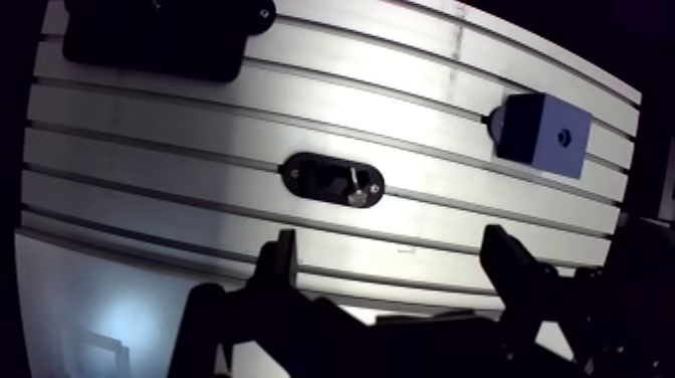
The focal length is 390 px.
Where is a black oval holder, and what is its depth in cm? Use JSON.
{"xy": [315, 177], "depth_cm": 37.3}
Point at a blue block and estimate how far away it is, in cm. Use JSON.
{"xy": [527, 140], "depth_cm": 34.9}
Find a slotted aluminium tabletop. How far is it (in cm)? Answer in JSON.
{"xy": [151, 151], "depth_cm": 36.7}
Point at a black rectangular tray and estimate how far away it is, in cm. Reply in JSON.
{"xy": [151, 39], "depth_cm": 33.7}
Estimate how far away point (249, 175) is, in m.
0.383
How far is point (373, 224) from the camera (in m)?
0.406
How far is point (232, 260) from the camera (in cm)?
39.9
